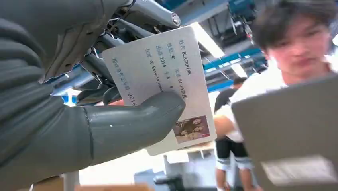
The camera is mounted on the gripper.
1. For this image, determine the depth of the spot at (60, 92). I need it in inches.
131.8 in
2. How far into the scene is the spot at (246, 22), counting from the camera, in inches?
69.7 in
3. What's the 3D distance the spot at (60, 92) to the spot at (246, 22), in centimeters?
343.0 cm
